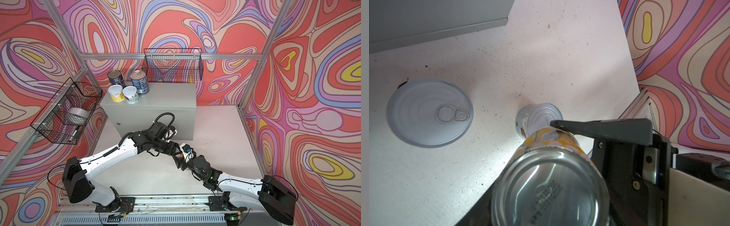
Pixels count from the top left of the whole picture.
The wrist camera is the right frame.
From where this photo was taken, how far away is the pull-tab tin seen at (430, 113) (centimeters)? Looks like 14.5 centimeters.
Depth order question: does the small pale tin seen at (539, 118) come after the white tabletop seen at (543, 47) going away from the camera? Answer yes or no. No.
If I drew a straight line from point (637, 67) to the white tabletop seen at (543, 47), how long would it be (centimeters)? That's roughly 46.1 centimeters.
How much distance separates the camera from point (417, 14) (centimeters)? Maybe 13.8 centimeters.
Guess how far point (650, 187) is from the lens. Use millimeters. 101 millimeters or so.
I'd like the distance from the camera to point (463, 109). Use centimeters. Close to 16.2 centimeters.
